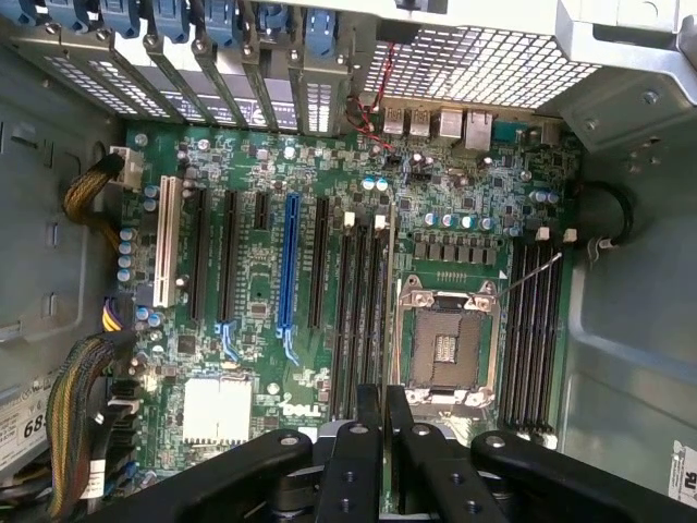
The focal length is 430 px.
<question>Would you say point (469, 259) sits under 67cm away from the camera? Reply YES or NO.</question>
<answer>YES</answer>
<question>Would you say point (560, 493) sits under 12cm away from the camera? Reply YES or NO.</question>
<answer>YES</answer>
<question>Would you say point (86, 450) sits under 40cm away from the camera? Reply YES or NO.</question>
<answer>YES</answer>
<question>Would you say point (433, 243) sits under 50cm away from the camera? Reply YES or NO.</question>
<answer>YES</answer>
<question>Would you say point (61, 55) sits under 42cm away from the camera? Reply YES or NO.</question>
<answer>YES</answer>
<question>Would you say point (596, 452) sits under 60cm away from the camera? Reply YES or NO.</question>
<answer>YES</answer>
